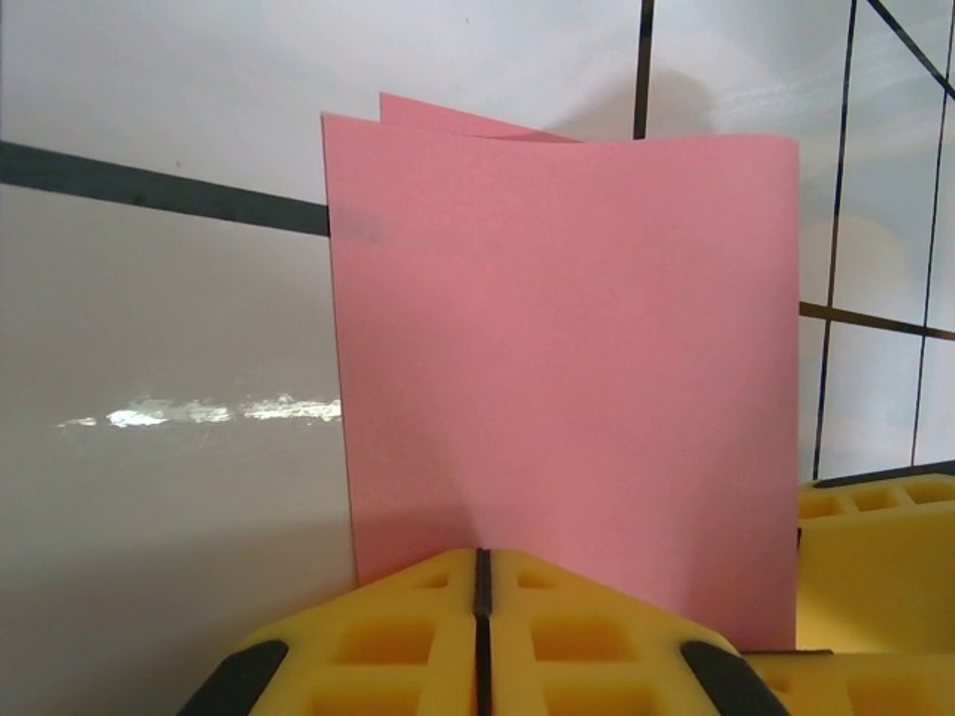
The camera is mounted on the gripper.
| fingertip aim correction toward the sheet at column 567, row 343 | 1cm to the right; 3cm up |
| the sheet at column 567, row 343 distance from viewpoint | 10cm |
